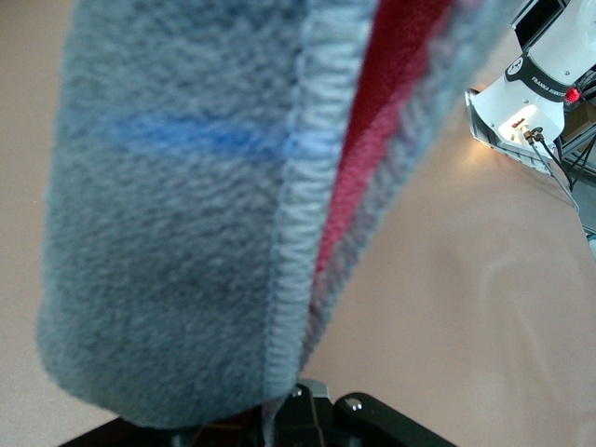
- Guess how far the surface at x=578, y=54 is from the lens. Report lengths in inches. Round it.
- about 27 in
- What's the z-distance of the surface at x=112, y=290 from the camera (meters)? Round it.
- about 0.08 m
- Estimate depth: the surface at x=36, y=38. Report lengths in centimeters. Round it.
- about 48 cm
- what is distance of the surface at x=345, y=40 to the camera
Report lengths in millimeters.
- about 68 mm
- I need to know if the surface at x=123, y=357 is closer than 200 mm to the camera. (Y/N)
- Y
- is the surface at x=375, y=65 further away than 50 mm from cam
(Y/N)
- Y
